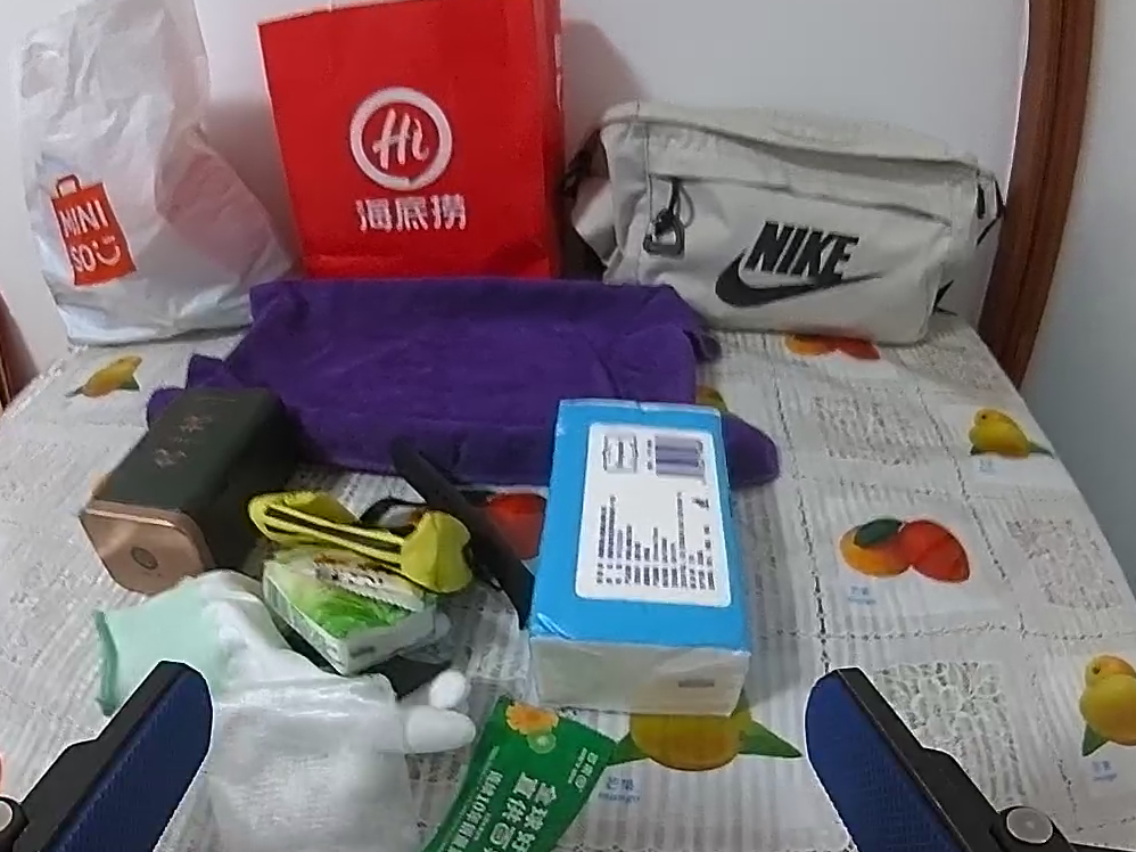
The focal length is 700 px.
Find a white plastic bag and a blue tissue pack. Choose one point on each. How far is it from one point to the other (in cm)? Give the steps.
White plastic bag: pixel (150, 236), depth ~ 50.1 cm
Blue tissue pack: pixel (638, 621), depth ~ 26.6 cm
Offset across the image ~ 42.7 cm
Depth offset = 50.1 - 26.6 = 23.5 cm
Straight-line distance = sqrt(offset across the image**2 + depth offset**2) = sqrt(42.7**2 + 23.5**2) = 48.7 cm
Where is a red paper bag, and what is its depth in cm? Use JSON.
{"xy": [416, 112], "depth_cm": 49.5}
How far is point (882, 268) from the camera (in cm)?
49.3
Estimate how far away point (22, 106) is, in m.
0.436
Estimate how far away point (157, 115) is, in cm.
45.4
